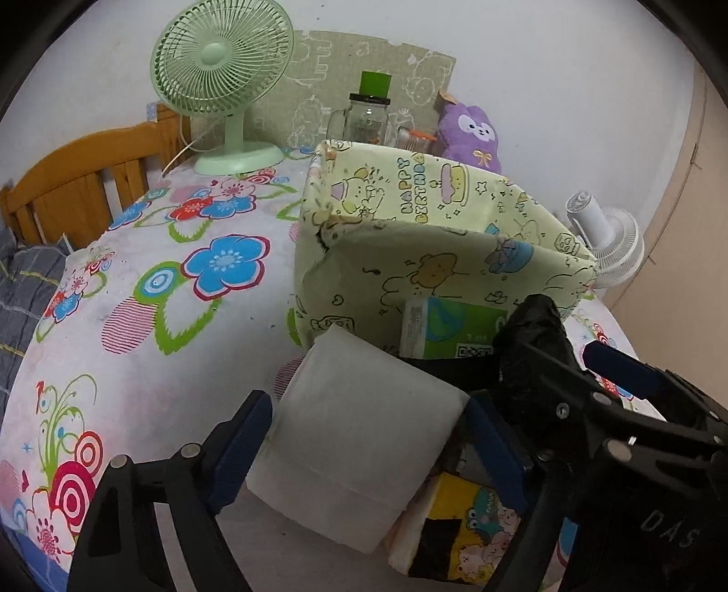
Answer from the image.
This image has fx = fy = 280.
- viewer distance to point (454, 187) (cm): 23.9
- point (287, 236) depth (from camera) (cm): 26.4
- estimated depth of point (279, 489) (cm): 9.7
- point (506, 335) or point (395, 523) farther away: point (506, 335)
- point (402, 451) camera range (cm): 9.8
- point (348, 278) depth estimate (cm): 12.0
